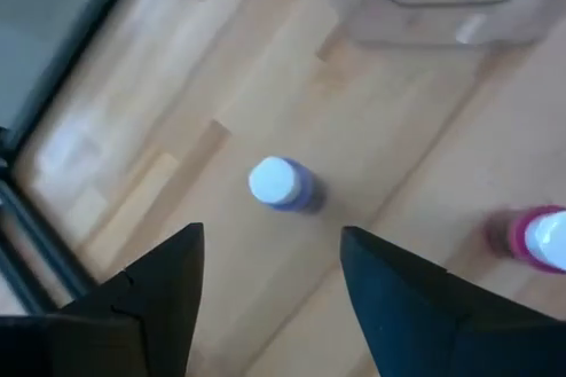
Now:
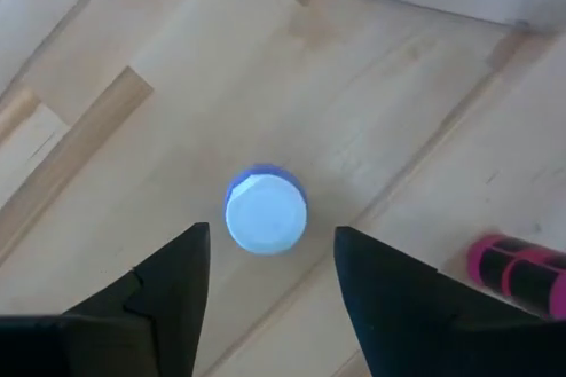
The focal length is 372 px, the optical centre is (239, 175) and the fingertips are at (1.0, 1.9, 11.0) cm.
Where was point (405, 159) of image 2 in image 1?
[412, 161]
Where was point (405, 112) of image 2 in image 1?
[408, 125]
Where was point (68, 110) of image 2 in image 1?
[179, 153]
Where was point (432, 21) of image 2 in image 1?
[422, 54]
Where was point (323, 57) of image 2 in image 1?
[342, 95]
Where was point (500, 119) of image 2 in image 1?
[493, 117]
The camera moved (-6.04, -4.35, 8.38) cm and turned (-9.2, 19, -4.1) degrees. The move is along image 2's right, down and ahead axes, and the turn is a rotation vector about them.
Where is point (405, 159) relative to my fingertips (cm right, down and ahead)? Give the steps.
In image 1: (412, 161)
Lens distortion: small
Corrected for the turn = (412, 161) rotated by (9.2, -19, 4.1) degrees = (282, 111)
Disparity in x = 282 - 405 = -123 px
Pixels from centre = 282 - 239 = 43 px
Depth = (focal length * move right - pixels from centre * move ahead) / disparity = (372 * (-6.04) - 43 * 8.38) / (-123) = (-2246.88 - 360.34) / (-123) = -2607.22 / (-123) = 21.2 cm
Right of the camera = (x - centre x) * depth / focal length = (405 - 239) * 21.2 / 372 = 9.5 cm
Down from the camera = (y - centre y) * depth / focal length = (159 - 175) * 21.2 / 372 = -0.9 cm
Offset = (right, down, depth) - fingertips = (9.5, -0.9, 21.2) - (1.0, 1.9, 11.0) = (8.5, -2.8, 10.2) cm
Between the fingers? no
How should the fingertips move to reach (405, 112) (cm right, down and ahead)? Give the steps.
In image 1: (408, 125)
Lens distortion: small
Corrected for the turn = (408, 125) rotated by (9.2, -19, 4.1) degrees = (282, 77)
Disparity in x = 282 - 405 = -123 px
Pixels from centre = 282 - 239 = 43 px
Depth = (focal length * move right - pixels from centre * move ahead) / disparity = (372 * (-6.04) - 43 * 8.38) / (-123) = (-2246.88 - 360.34) / (-123) = -2607.22 / (-123) = 21.2 cm
Right of the camera = (x - centre x) * depth / focal length = (405 - 239) * 21.2 / 372 = 9.5 cm
Down from the camera = (y - centre y) * depth / focal length = (112 - 175) * 21.2 / 372 = -3.6 cm
Offset = (right, down, depth) - fingertips = (9.5, -3.6, 21.2) - (1.0, 1.9, 11.0) = (8.5, -5.5, 10.2) cm
Between the fingers? no
